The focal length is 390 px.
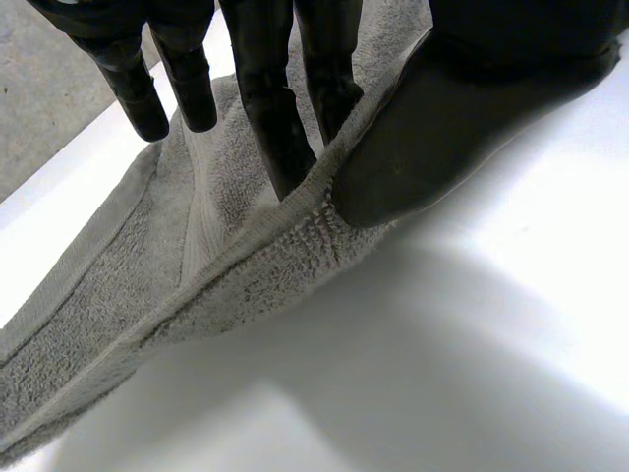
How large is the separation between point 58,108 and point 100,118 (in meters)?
0.059

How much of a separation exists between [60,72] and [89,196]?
27.6 centimetres

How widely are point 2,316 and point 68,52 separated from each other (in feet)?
1.387

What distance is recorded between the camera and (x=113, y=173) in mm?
446

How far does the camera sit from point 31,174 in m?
0.592

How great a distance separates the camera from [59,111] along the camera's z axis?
0.589 m

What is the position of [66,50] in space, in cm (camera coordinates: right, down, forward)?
(-37.1, -28.1, 57.0)

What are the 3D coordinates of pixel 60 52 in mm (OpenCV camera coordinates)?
(-378, -277, 566)

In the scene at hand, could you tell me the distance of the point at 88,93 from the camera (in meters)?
0.605

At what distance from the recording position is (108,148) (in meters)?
0.504

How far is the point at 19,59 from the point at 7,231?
25.5cm

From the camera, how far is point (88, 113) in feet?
2.010

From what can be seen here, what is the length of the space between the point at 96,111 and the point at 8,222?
0.224 m

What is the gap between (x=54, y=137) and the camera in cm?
59.6

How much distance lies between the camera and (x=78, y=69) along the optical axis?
0.585 m

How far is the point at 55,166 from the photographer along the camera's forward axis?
560 millimetres

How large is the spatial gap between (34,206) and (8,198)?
0.134 meters

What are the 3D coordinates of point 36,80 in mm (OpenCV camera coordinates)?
(-408, -233, 560)
